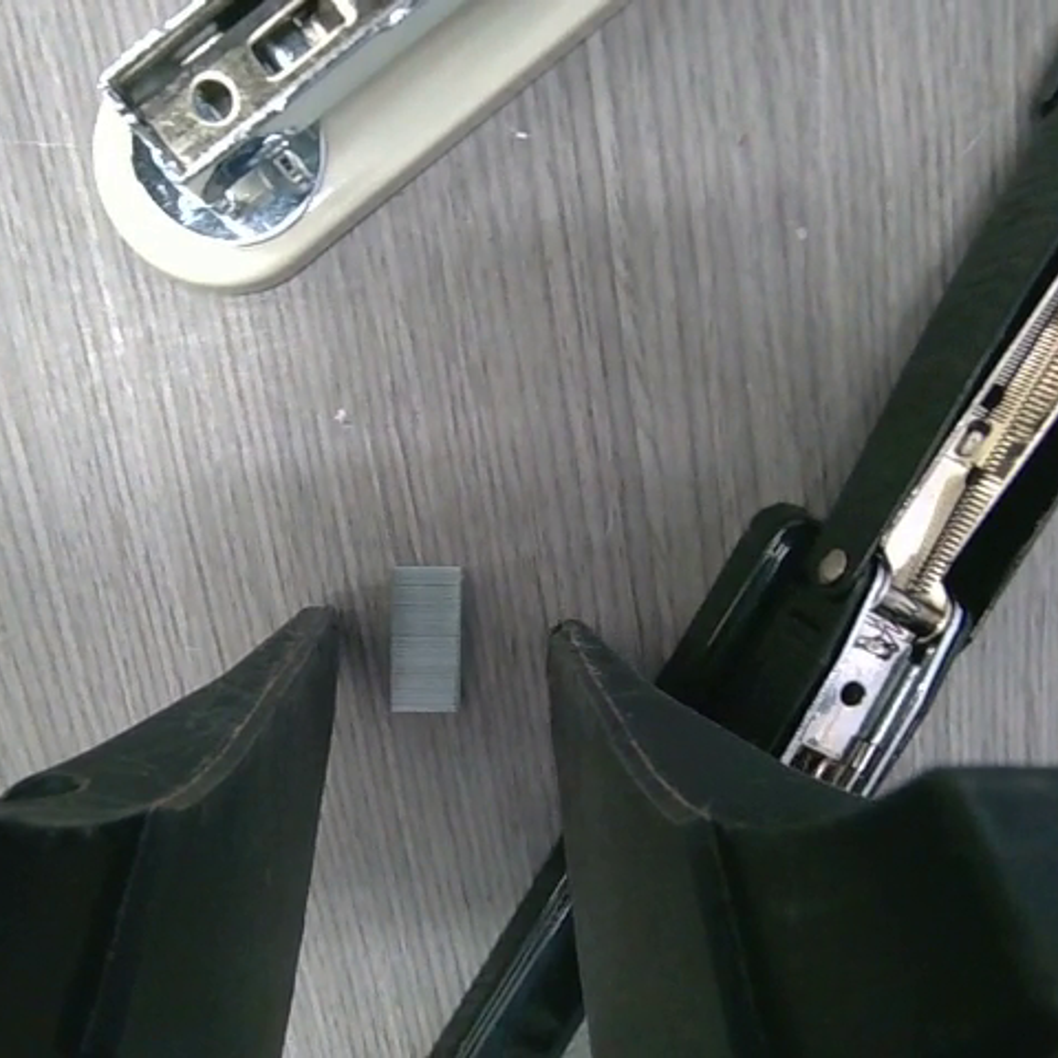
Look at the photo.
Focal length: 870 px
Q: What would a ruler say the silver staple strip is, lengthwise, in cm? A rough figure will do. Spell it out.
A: Three centimetres
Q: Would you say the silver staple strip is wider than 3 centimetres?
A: No
